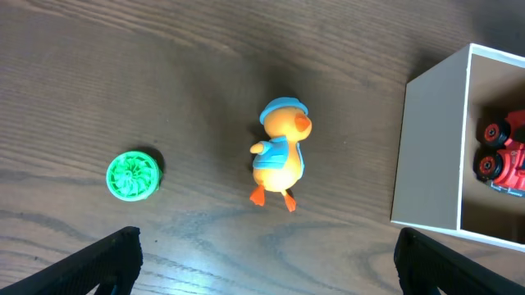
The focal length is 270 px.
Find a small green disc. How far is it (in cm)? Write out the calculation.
Position in the image: (134, 174)
Edges: (109, 188), (156, 165)
Size in pixels = sqrt((156 - 109)^2 + (188 - 165)^2) = 52 px
Physical size: about 5.2 cm
Depth = focal length * physical size / size in pixels = 270 * 5.2 / 52 = 27.0 cm
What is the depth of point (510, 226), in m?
0.341
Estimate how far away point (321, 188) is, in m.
0.322
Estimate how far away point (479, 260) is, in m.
0.330
